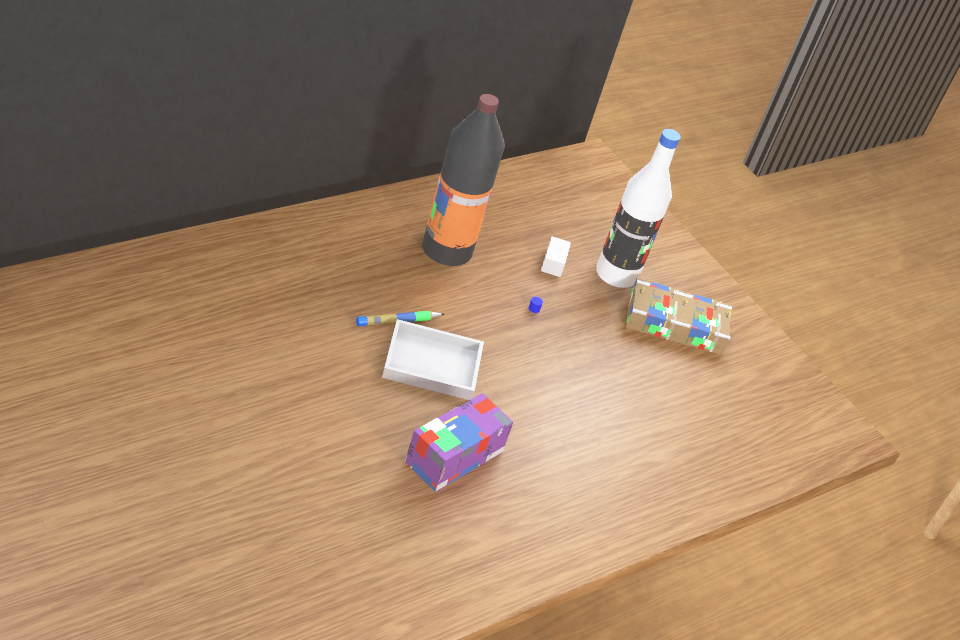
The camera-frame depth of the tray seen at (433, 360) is 7.4 feet.
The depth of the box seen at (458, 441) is 6.8 feet.
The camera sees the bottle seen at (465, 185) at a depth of 7.6 feet.
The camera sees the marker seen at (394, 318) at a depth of 7.6 feet.
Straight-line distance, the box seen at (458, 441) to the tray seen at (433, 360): 0.8 feet.
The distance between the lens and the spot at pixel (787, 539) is 9.8 feet.
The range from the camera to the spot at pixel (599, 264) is 8.2 feet.
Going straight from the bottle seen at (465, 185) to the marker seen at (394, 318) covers 0.8 feet.
